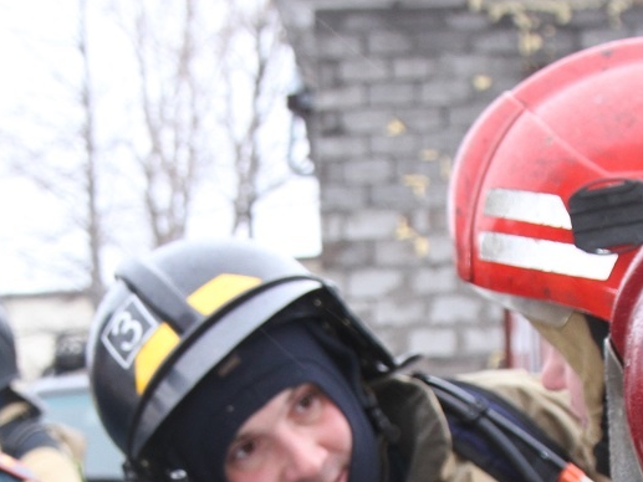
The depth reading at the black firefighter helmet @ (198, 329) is 1.62 metres.
